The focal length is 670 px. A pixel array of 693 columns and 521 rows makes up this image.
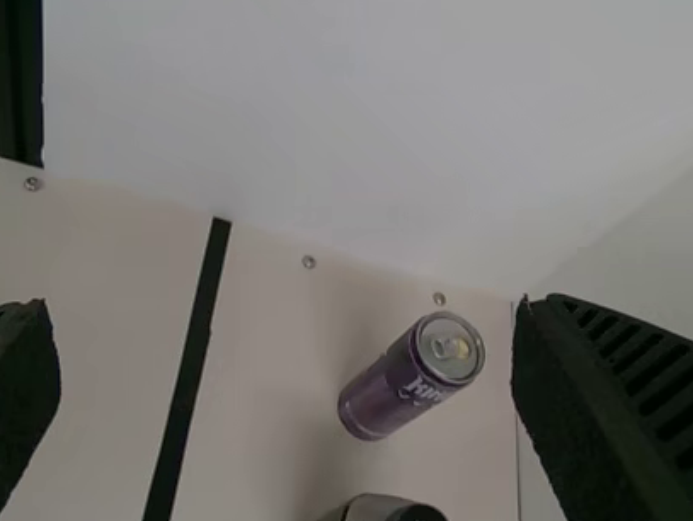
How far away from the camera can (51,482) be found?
0.471 metres

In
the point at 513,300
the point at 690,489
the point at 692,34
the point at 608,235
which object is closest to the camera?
the point at 690,489

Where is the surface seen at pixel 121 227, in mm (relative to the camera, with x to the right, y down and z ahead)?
(-199, -29, 590)

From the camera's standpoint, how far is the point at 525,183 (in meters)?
0.555

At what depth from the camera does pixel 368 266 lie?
66.8 cm

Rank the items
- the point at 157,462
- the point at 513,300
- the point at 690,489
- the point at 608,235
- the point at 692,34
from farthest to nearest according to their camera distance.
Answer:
the point at 513,300 → the point at 608,235 → the point at 157,462 → the point at 692,34 → the point at 690,489

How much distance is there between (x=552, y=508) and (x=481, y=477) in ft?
0.217

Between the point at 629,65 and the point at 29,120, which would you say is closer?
the point at 629,65

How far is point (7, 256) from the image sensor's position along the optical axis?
1.771 feet

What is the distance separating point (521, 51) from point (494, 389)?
335 millimetres

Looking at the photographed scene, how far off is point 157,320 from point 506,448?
1.113ft

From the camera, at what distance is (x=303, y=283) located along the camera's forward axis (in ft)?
2.069

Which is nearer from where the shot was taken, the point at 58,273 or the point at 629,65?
the point at 629,65

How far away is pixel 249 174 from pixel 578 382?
0.507 meters

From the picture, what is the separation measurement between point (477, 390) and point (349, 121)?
11.53 inches

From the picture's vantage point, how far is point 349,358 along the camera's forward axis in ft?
1.999

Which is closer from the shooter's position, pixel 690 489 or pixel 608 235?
pixel 690 489

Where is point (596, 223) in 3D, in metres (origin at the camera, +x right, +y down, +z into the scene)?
(0.219, -0.032, 0.589)

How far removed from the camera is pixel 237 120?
0.520 metres

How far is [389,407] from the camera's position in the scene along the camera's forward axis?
1.686ft

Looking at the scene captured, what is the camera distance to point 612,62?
0.446 meters

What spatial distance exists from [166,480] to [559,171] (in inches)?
15.37

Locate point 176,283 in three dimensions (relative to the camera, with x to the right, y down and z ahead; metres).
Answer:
(-0.149, 0.020, 0.582)
